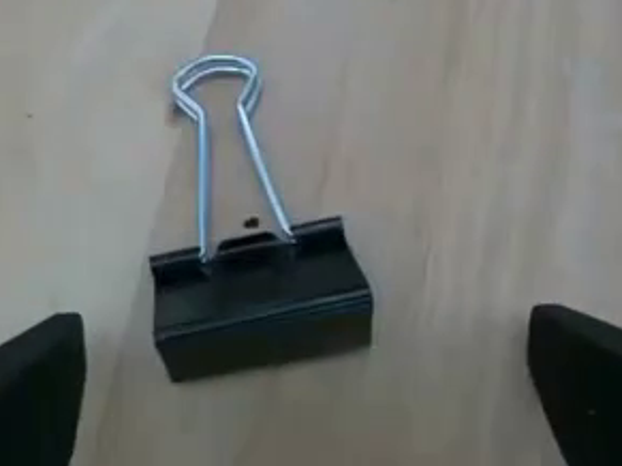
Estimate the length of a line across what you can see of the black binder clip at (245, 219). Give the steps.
Real size ~ 5.8 cm
Endpoints: (216, 56), (271, 364)
Size in pixels = sqrt((271 - 216)**2 + (364 - 56)**2) = 313 px
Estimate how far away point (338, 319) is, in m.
0.108
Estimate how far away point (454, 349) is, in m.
0.112
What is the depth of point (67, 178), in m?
0.126
